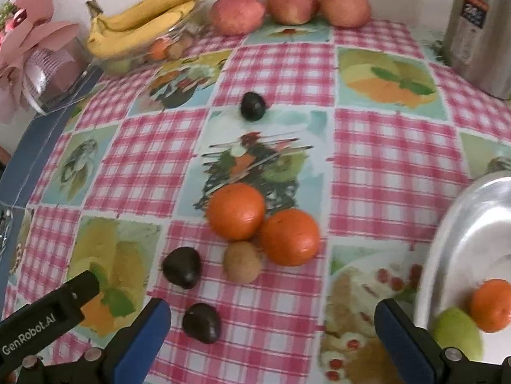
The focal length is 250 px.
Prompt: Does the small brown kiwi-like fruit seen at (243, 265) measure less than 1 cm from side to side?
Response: nope

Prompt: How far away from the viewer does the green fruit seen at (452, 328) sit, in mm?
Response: 110 mm

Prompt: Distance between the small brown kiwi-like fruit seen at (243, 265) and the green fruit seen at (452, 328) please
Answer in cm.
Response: 13.3 cm

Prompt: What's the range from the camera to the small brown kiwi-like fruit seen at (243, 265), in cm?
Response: 15.2 cm

